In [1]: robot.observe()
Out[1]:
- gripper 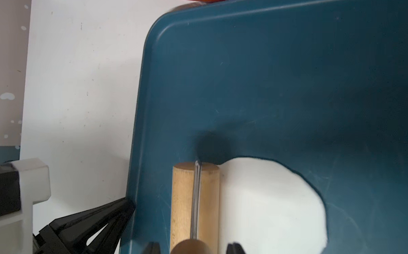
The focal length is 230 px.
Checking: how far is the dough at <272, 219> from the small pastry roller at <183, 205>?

Roughly 7.0 cm in a straight line.

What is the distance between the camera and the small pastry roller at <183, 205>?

Depth: 16.9 cm.

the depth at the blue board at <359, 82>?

The camera is 15.3 cm from the blue board at <359, 82>.

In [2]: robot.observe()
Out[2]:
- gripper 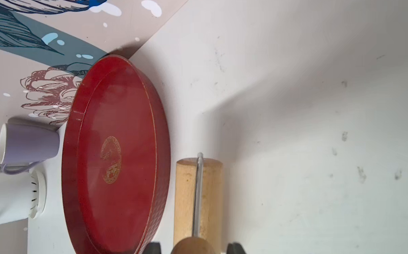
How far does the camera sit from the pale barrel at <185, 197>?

About 17.0 cm.

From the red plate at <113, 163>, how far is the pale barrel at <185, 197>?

Around 22.4 cm, point to point.

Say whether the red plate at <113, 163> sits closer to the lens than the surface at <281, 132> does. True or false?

False

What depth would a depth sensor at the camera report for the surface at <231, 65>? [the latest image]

Roughly 22.6 cm.

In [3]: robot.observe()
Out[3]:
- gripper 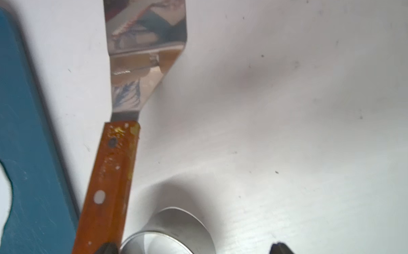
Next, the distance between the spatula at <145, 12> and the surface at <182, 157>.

Around 11.1 cm, point to point.

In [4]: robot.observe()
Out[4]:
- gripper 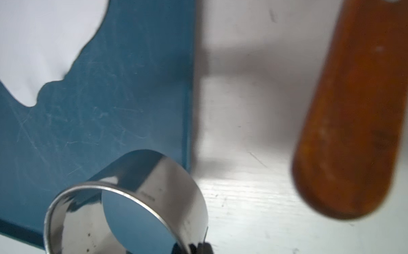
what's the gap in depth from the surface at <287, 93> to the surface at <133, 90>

Depth difference is 2.3 cm.

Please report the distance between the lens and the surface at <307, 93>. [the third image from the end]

Looks like 17.8 cm.

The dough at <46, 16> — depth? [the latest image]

18.1 cm.

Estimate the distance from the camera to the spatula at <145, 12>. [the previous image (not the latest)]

Roughly 17.7 cm.

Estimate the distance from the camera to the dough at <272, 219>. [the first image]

Close to 17.8 cm.

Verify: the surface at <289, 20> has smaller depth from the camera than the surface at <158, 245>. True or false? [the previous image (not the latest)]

True

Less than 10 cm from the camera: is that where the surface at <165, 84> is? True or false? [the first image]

False

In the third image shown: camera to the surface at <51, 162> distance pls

Maybe 20.4 cm.

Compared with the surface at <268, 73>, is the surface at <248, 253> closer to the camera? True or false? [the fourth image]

False

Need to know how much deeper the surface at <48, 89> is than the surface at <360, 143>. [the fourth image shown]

It's 13.0 cm deeper.

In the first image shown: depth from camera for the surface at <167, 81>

The camera is 24.8 cm from the surface at <167, 81>.

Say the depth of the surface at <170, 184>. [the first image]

Looks like 23.9 cm.

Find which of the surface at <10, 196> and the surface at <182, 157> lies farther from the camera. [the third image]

I'd go with the surface at <10, 196>.

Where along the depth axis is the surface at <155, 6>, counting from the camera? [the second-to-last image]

The depth is 17.5 cm.

